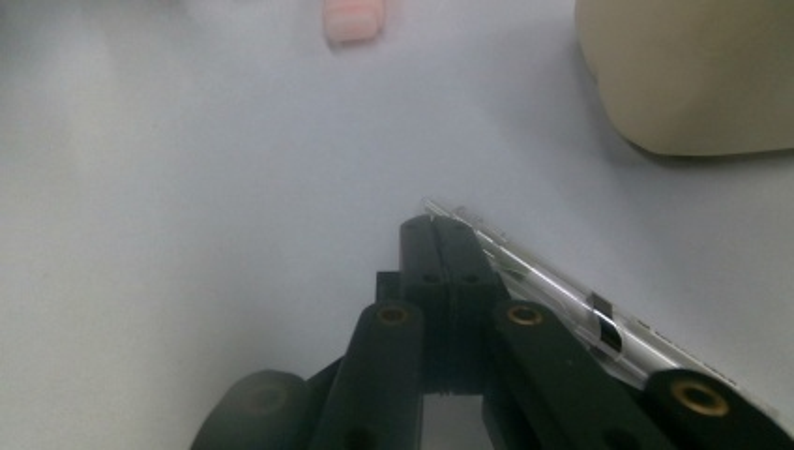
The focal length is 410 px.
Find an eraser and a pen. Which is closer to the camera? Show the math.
Eraser: pixel (351, 25), depth ≈ 16.6 cm
Pen: pixel (632, 351), depth ≈ 8.3 cm
Depths: 8.3 < 16.6
Answer: pen
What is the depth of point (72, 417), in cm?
11.8
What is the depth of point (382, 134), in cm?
15.0
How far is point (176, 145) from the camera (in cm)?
16.2
